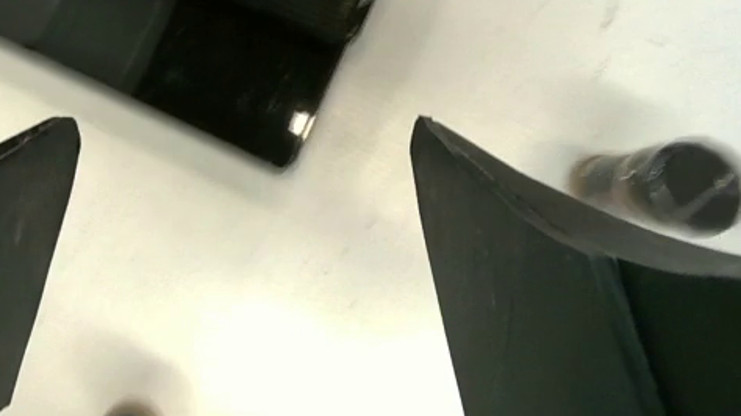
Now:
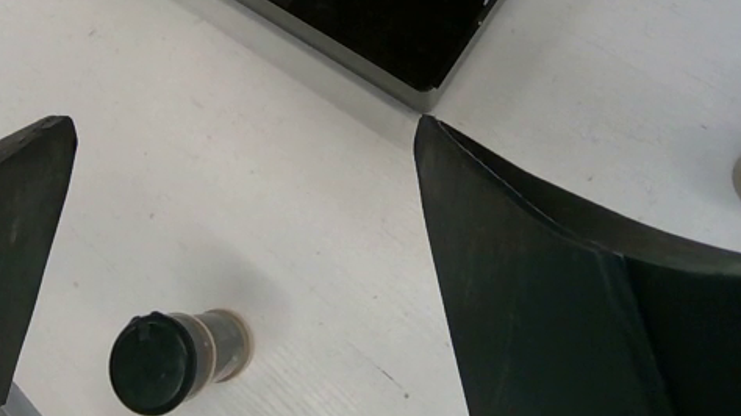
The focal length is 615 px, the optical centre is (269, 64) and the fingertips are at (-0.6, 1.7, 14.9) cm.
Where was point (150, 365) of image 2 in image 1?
out of view
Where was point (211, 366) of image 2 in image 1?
out of view
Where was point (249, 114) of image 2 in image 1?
[119, 201]
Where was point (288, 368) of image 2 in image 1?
out of view
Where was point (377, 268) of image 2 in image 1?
[270, 331]
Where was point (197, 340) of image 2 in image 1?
out of view
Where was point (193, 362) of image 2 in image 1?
out of view
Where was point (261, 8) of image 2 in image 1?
[111, 92]
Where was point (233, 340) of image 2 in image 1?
out of view
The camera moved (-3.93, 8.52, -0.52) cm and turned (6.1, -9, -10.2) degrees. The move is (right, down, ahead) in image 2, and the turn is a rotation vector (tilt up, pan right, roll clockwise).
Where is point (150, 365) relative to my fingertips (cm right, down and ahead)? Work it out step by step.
Match in image 1: out of view, so can't triangulate
Depth by eye ≈ 26.8 cm
Right of the camera ≈ -5.2 cm
Down from the camera ≈ 13.3 cm
From the fingertips = (right, down, depth) − fingertips = (-5.2, 13.3, 26.8) − (-0.6, 1.7, 14.9) = (-4.6, 11.6, 11.9) cm
Between the fingers? no
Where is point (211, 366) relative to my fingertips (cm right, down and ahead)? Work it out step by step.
Match in image 1: out of view, so can't triangulate
Depth by eye ≈ 28.9 cm
Right of the camera ≈ -2.7 cm
Down from the camera ≈ 14.4 cm
From the fingertips = (right, down, depth) − fingertips = (-2.7, 14.4, 28.9) − (-0.6, 1.7, 14.9) = (-2.1, 12.7, 14.0) cm
Between the fingers? no
